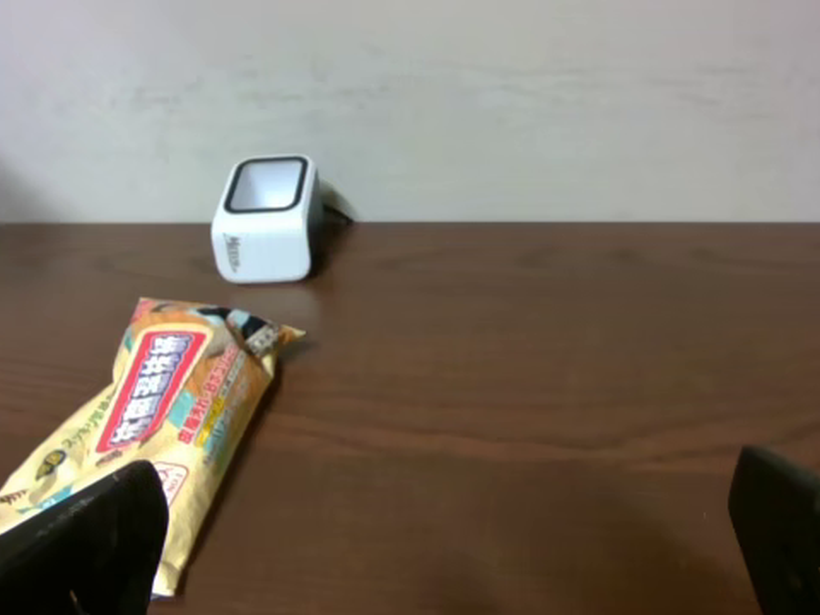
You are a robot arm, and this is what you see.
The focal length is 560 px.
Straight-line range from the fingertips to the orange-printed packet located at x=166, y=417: 25.6 centimetres.
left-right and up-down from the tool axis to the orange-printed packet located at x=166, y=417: Left 14.9 centimetres, down 11.0 centimetres.
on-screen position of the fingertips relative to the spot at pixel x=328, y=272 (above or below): Below.
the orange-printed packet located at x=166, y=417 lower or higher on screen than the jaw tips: Higher.
